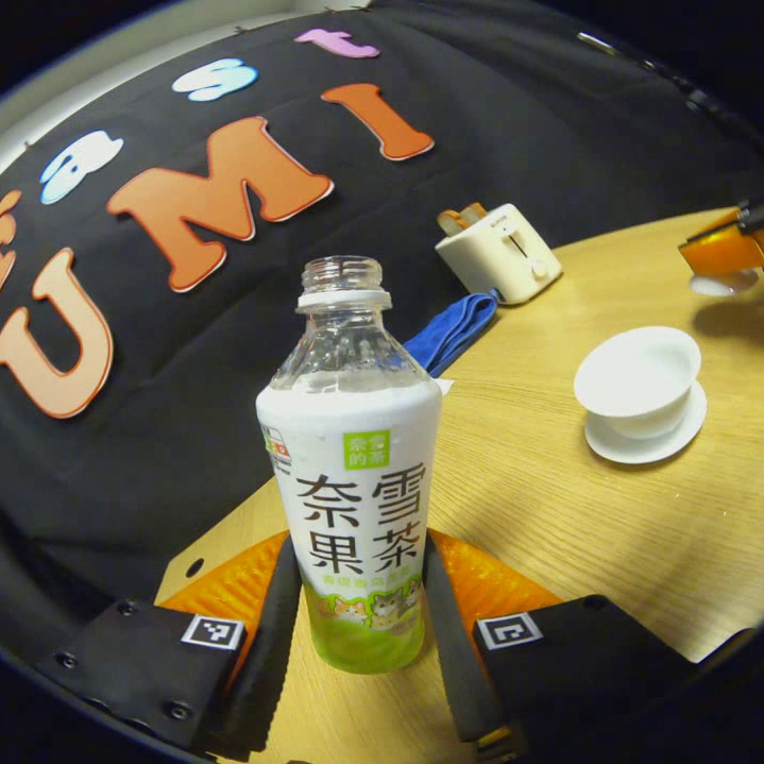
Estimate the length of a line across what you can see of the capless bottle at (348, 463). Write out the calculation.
Real size ≈ 5.1 cm
Edges: (271, 459), (432, 468)
Size in the image = sqrt((432 - 271)^2 + (468 - 459)^2) = 161 px
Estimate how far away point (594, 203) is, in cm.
61.8
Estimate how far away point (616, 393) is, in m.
0.167
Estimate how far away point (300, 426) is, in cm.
9.2
